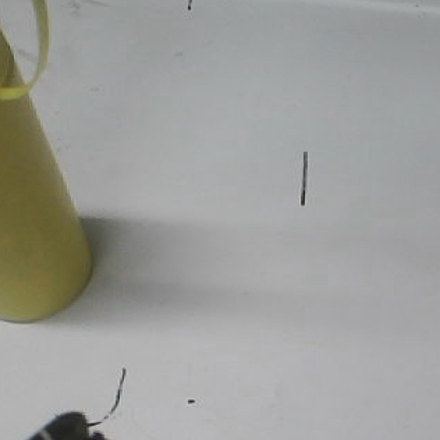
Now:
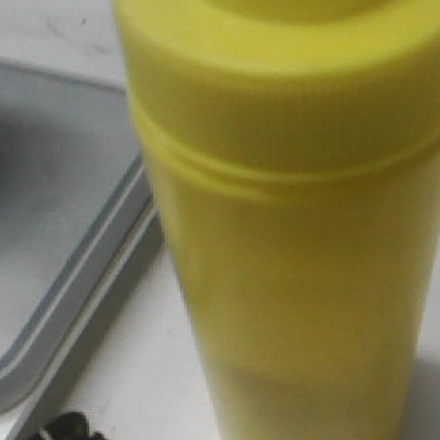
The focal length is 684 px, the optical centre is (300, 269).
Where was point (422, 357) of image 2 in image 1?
[106, 217]
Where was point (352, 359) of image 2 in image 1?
[6, 220]
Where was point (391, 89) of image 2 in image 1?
out of view
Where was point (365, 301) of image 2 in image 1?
out of view
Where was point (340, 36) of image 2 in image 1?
out of view
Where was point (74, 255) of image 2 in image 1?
out of view
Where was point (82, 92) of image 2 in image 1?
out of view
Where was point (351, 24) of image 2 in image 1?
out of view
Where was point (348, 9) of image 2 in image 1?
out of view
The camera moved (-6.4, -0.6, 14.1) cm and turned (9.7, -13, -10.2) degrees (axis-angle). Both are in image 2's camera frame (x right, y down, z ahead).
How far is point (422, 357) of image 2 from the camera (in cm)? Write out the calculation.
Same point in image 1: (106, 217)
Lens distortion: small
Without the rotation = (106, 217) rotated by (-9.7, 13, 10.2) degrees = (267, 314)
Disparity in x = 267 − 422 = -155 px
Pixels from centre = 267 − 300 = -33 px
Depth = (focal length × move right − pixels from centre × move ahead) ÷ disparity = (684 × (-6.4) − (-33) × 14.1) ÷ (-155) = (-4377.6 − (-465.3)) ÷ (-155) = -3912.3 ÷ (-155) = 25.2 cm
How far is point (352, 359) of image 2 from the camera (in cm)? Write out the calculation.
Same point in image 1: (6, 220)
Lens distortion: small
Without the rotation = (6, 220) rotated by (-9.7, 13, 10.2) degrees = (179, 301)
Disparity in x = 179 − 352 = -173 px
Pixels from centre = 179 − 300 = -121 px
Depth = (focal length × move right − pixels from centre × move ahead) ÷ disparity = (684 × (-6.4) − (-121) × 14.1) ÷ (-173) = (-4377.6 − (-1706.1)) ÷ (-173) = -2671.5 ÷ (-173) = 15.4 cm
